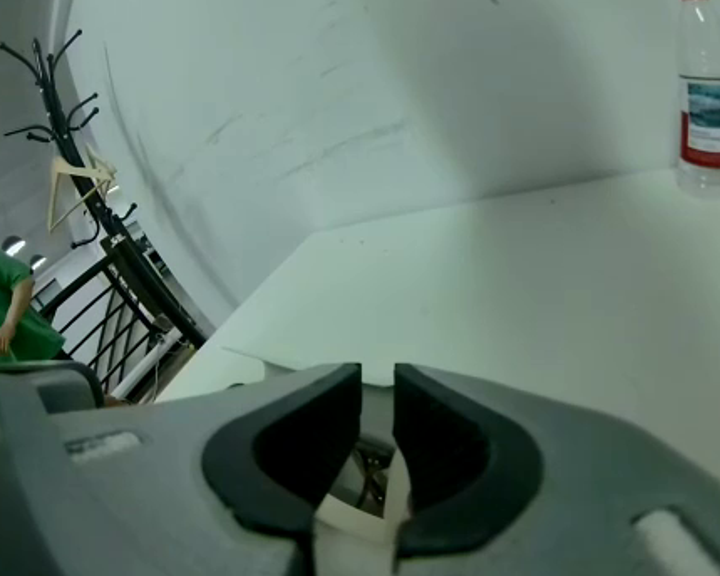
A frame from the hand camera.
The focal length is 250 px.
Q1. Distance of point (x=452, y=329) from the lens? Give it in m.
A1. 0.213

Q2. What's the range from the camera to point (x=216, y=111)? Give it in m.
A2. 0.429

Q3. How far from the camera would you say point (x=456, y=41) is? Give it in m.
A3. 0.205

